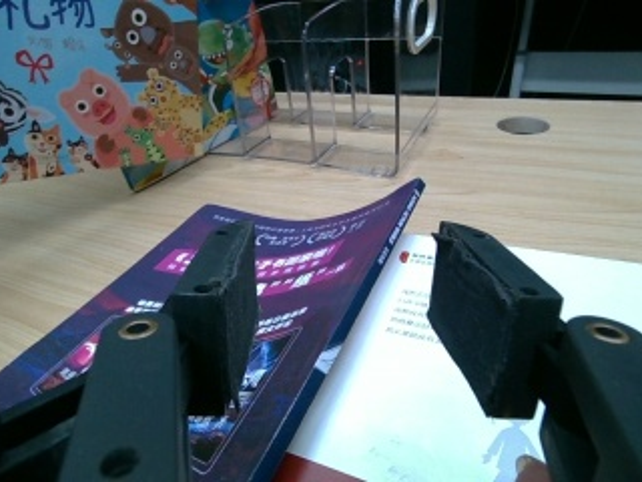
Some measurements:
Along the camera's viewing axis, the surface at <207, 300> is 73 mm out.
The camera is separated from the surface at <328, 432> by 151 mm.
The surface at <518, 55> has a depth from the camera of 1640 mm.
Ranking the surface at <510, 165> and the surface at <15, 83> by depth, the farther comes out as the surface at <510, 165>.
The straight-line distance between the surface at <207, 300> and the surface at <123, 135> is 344 mm.
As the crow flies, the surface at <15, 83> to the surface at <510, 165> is 391 mm.
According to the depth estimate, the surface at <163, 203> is 385 mm from the camera.
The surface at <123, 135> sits 366 mm from the camera.
